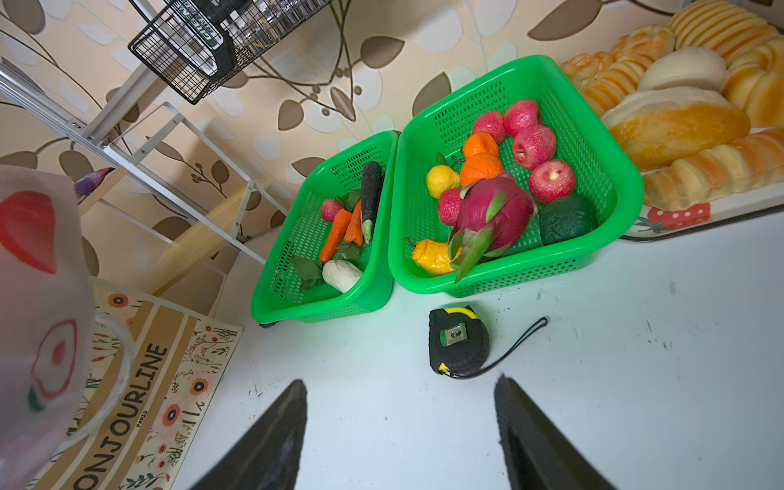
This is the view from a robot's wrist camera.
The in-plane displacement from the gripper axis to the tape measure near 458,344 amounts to 0.07 m right and 0.15 m down.
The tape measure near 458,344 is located 0.23 m from the end effector's fingertips.
